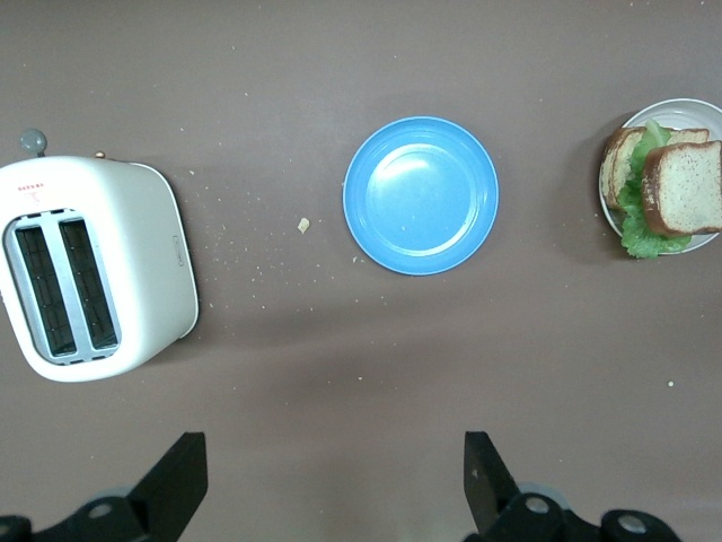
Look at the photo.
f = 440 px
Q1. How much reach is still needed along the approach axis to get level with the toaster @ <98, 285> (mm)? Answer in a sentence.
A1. To be level with the toaster @ <98, 285>, the gripper must still advance 275 mm.

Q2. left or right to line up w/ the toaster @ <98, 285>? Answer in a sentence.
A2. The side of the gripper that the toaster @ <98, 285> is on is the left.

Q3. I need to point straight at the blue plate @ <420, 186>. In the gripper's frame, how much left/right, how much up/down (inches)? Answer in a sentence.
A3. Aligning the claw with the blue plate @ <420, 186> in gripper coordinates takes 3.2 in to the right and 5.6 in up.

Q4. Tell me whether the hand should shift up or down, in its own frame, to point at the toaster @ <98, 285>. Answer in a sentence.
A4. In the gripper frame, the vertical direction toward the toaster @ <98, 285> is up.

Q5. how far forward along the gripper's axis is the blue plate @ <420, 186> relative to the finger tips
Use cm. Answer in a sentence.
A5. Along the gripper's pointing direction, the blue plate @ <420, 186> lies ahead of the fingertips by 41.8 cm.

